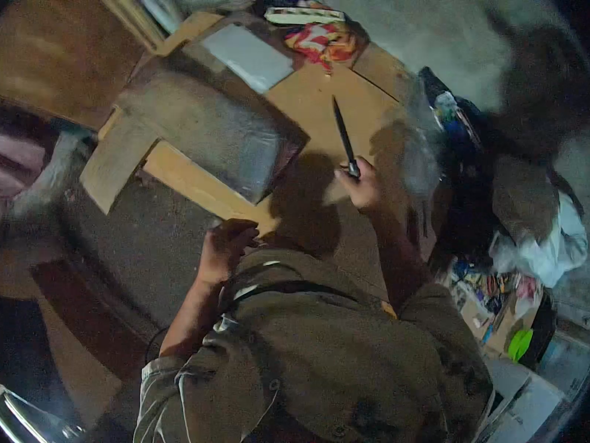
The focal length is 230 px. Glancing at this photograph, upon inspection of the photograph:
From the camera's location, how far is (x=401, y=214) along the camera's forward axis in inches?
21.94

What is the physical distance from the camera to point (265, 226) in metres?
0.51

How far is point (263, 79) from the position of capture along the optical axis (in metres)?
0.47

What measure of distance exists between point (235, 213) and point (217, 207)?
4.6 centimetres

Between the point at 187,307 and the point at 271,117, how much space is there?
0.43 metres

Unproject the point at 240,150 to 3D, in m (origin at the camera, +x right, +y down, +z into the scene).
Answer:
(-0.116, -0.152, 0.463)

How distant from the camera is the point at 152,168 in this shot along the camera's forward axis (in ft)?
1.53

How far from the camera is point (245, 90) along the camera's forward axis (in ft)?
1.54

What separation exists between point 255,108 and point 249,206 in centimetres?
23.1

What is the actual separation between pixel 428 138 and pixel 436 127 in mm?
63

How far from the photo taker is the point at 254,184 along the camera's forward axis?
0.47 meters

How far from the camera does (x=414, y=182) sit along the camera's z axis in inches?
22.18

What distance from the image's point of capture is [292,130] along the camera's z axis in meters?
0.50

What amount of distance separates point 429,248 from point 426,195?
0.508 feet

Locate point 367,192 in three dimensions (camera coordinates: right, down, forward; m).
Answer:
(0.139, -0.055, 0.422)

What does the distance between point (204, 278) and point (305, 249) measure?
0.25 m

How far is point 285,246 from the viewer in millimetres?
516

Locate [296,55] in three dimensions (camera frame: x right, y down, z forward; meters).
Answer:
(0.013, -0.449, 0.498)
